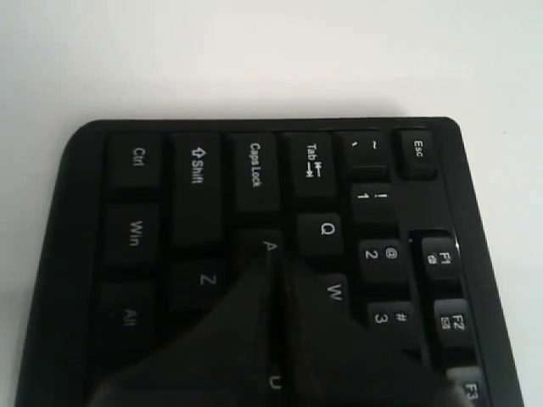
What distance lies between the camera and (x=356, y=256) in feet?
0.430

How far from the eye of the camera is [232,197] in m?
0.133

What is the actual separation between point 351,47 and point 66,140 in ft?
0.398

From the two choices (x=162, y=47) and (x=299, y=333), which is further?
(x=162, y=47)

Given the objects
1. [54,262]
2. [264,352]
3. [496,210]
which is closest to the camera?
[264,352]

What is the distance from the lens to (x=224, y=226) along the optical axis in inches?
5.13

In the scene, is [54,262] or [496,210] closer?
[54,262]

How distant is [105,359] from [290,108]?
0.109 metres

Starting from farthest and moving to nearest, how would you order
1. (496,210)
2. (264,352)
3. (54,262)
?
(496,210) > (54,262) > (264,352)

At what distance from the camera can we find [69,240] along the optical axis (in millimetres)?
127

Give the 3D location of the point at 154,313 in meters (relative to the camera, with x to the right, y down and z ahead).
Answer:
(-0.033, 0.036, 0.119)

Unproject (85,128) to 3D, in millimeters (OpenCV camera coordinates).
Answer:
(-62, -19, 140)

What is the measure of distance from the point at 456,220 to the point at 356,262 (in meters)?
0.039

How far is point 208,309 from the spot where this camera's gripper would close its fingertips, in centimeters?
2.0

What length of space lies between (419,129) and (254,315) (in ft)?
0.326

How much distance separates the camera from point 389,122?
0.495 feet

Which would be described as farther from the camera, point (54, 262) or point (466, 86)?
point (466, 86)

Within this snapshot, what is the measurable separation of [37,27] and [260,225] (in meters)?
0.120

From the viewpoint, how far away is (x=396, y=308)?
126 millimetres

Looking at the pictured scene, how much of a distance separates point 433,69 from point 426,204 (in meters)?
0.075

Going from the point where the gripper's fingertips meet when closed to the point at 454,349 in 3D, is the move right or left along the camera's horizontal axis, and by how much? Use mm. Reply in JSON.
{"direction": "right", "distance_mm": 53}

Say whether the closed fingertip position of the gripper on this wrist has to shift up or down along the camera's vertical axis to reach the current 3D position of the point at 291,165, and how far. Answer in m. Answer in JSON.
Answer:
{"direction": "up", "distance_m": 0.040}

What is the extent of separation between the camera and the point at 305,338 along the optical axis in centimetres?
7.1

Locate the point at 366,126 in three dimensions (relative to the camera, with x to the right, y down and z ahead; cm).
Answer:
(3.4, -2.1, 14.9)

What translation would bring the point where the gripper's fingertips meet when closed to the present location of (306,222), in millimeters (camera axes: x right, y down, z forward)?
(10, -22, 12)

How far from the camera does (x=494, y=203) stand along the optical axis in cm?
16.8

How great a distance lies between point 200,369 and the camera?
58 millimetres
